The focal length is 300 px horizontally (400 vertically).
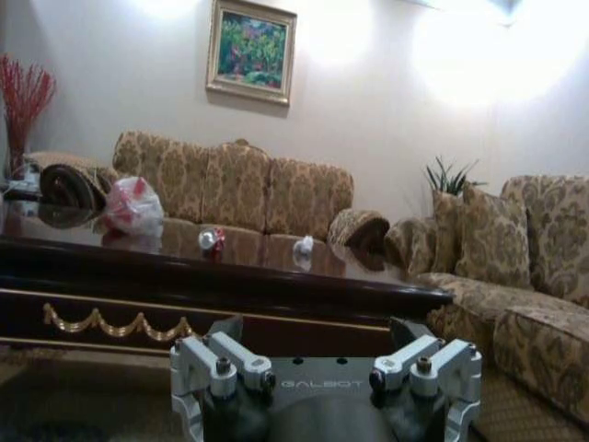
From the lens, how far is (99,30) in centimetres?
268.3

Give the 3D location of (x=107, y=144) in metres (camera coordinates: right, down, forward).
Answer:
(-1.760, -0.561, 2.734)

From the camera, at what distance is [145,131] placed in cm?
277.3

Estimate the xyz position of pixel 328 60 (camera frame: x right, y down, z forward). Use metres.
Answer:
(0.294, -1.220, 2.945)

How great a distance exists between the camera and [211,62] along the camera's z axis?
2.801m

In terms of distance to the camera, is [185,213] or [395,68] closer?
[185,213]

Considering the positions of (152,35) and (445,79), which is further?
(445,79)

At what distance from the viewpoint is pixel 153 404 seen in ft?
3.810

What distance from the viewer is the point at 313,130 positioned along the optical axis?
2.962 m

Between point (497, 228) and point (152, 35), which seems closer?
point (497, 228)

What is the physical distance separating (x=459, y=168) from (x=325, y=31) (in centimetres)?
175.4

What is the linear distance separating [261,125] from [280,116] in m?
0.192

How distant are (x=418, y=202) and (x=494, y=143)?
95.4 centimetres

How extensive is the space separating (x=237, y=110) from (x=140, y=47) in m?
0.973

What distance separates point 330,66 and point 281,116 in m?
0.618

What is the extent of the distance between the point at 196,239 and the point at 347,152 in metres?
2.267

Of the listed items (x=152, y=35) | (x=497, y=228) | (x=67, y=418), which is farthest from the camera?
(x=152, y=35)

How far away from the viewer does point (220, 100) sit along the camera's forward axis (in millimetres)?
2845

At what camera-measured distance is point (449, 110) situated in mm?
3117

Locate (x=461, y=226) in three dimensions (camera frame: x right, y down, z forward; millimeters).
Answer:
(930, 3, 1698)

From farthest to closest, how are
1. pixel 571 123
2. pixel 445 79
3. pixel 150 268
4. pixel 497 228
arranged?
pixel 445 79
pixel 571 123
pixel 497 228
pixel 150 268

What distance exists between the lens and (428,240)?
177.2 cm

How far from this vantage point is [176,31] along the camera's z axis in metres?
2.765
